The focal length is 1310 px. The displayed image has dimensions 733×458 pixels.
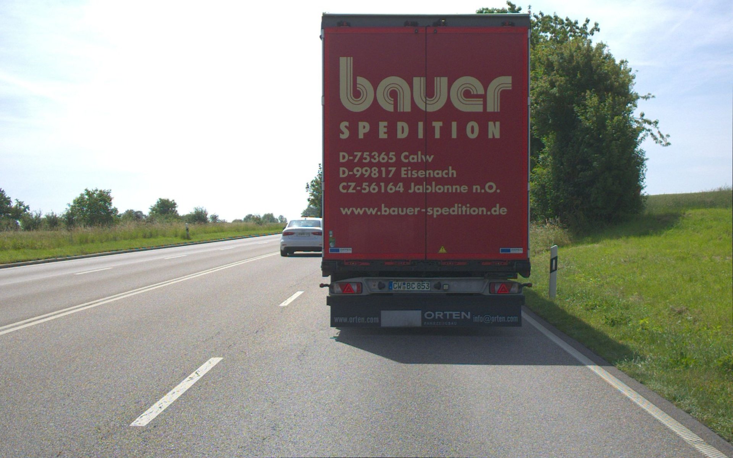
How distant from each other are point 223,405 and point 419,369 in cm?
302

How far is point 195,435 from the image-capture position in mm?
8940

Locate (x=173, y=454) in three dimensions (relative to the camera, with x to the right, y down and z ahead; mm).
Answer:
(-1197, 1436, 8206)

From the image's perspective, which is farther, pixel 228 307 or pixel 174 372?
pixel 228 307

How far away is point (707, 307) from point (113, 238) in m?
41.8

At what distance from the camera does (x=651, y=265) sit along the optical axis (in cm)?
3074

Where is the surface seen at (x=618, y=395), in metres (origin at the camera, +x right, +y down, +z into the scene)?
(2.14, 1.43, 10.99)

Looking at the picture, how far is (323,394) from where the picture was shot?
432 inches

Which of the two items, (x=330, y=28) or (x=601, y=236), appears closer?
(x=330, y=28)

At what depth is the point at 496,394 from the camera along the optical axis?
11068 millimetres

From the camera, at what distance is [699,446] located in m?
8.68

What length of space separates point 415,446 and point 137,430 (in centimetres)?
200

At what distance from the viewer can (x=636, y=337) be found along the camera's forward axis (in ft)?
52.6

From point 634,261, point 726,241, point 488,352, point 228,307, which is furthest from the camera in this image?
point 726,241

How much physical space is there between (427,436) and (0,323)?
1059 cm

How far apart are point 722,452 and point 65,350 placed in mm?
8099

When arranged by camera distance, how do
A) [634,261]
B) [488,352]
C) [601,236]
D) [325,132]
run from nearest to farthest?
[488,352]
[325,132]
[634,261]
[601,236]

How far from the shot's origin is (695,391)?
1143 cm

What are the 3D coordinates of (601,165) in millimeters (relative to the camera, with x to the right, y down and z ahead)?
(8204, -2026, 45259)

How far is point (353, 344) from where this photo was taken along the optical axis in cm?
1517

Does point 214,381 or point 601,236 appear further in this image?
point 601,236

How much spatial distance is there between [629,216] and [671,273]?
55.4 ft

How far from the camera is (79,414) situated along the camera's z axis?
9842mm
